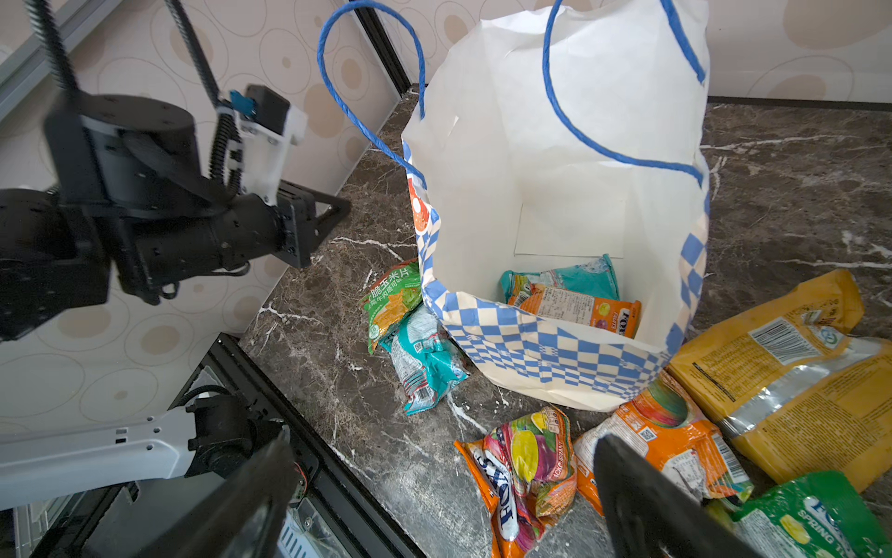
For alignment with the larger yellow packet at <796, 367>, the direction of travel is right.
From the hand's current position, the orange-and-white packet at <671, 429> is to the right.
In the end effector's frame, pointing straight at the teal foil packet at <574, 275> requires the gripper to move down.
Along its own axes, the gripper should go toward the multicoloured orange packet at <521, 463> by 8 cm to the right and 21 cm down.
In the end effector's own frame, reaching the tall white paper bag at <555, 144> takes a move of 14 cm to the right, 5 cm up and 36 cm forward.
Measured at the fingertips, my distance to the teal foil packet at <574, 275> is 38 cm.
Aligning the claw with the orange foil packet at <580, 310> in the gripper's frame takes 16 cm to the right and 11 cm down.
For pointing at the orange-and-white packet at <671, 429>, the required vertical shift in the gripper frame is down.
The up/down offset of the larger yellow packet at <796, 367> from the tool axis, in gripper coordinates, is 11 cm down.
